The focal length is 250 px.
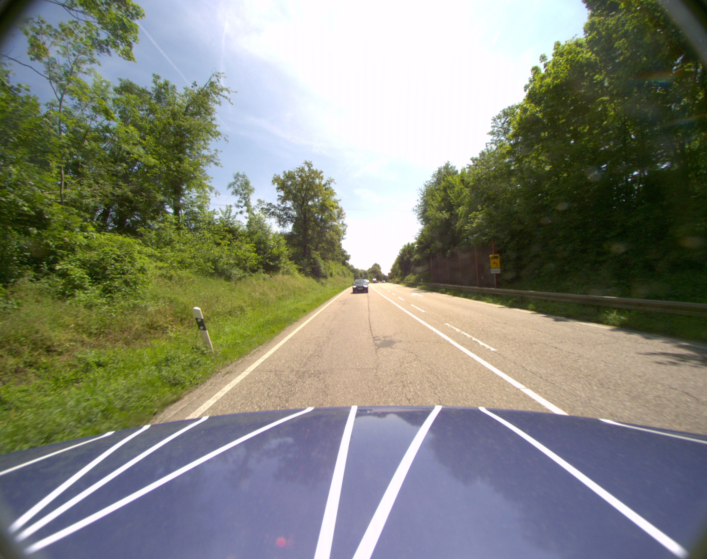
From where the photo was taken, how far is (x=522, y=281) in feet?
54.4

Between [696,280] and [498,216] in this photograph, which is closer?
[696,280]

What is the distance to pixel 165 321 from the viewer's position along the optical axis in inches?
284

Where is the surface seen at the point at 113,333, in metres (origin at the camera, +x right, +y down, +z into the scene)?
(-5.54, 1.17, 5.70)

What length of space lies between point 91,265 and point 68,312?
6.22 ft

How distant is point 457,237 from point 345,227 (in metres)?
25.3

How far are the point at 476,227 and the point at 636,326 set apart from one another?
14810 millimetres

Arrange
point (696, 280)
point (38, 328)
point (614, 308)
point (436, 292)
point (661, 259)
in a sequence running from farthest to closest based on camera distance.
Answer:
point (436, 292) > point (661, 259) > point (696, 280) > point (614, 308) > point (38, 328)

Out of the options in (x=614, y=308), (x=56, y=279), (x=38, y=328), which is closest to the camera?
(x=38, y=328)

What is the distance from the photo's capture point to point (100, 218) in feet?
57.4

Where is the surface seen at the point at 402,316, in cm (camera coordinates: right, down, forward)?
(198, 142, 1028)

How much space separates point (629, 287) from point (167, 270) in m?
18.9

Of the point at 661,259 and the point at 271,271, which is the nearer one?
the point at 661,259

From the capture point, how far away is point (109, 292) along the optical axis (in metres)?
6.61

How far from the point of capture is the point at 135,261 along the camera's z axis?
7.51 meters

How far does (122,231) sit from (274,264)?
9831 millimetres

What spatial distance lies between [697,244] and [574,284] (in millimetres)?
3866

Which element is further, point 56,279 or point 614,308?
point 614,308

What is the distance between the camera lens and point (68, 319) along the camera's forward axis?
17.4ft

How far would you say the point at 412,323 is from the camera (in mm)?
8694

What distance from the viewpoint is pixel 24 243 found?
6170mm

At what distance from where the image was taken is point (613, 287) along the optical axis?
10.6 meters

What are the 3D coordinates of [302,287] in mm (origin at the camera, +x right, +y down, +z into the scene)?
(-4867, 483, 22930)
